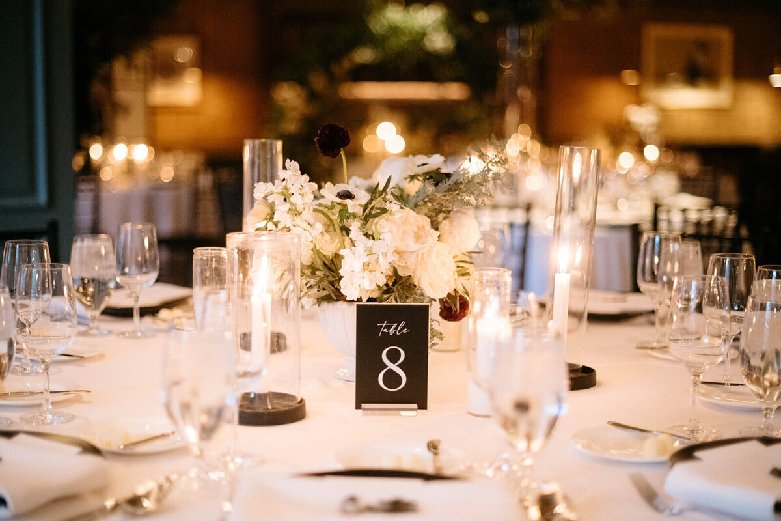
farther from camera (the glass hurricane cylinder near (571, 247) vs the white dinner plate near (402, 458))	The glass hurricane cylinder
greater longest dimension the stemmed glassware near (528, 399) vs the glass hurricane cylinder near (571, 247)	The glass hurricane cylinder
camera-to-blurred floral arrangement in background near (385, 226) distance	1.8 m
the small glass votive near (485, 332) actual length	0.2 m
